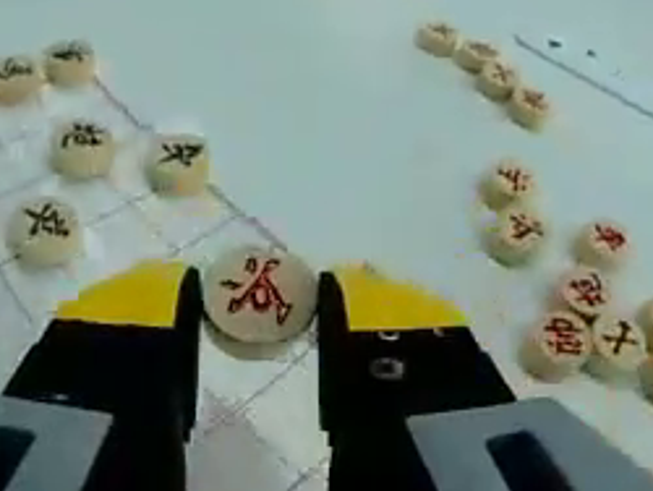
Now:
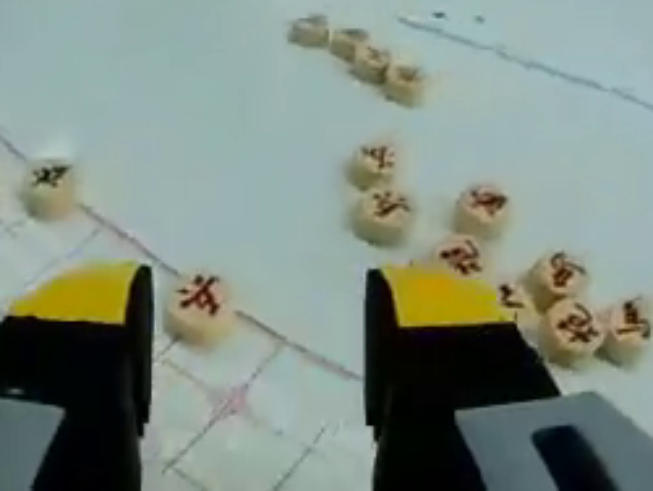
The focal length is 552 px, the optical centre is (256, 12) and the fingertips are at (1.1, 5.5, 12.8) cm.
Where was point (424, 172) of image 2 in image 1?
[554, 200]
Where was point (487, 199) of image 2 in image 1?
[609, 235]
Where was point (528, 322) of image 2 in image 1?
[638, 360]
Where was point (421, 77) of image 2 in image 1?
[545, 103]
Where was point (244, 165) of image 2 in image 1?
[378, 169]
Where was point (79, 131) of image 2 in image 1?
[206, 108]
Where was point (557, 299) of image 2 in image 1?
out of view
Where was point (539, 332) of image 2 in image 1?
[644, 371]
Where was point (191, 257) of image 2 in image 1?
[327, 257]
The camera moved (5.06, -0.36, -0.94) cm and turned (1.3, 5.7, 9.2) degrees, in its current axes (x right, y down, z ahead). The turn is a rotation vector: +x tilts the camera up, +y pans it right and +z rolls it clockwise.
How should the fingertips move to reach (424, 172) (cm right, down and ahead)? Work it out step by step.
Same point in image 1: (554, 200)
Lens distortion: too large to triangulate
Depth: about 25.7 cm
Right of the camera: about 8.3 cm
Down from the camera: about 8.0 cm
Offset = (right, down, depth) - fingertips = (8.3, 8.0, 25.7) - (1.1, 5.5, 12.8) = (7.2, 2.5, 12.9) cm
If I closed now, would that point be between the fingertips? no
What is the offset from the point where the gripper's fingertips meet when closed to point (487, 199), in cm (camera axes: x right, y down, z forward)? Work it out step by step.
Same point in image 1: (609, 235)
Lens distortion: too large to triangulate
Depth: about 22.1 cm
Right of the camera: about 10.3 cm
Down from the camera: about 8.4 cm
Offset = (right, down, depth) - fingertips = (10.3, 8.4, 22.1) - (1.1, 5.5, 12.8) = (9.2, 2.9, 9.3) cm
If I closed now, would that point be between the fingertips? no
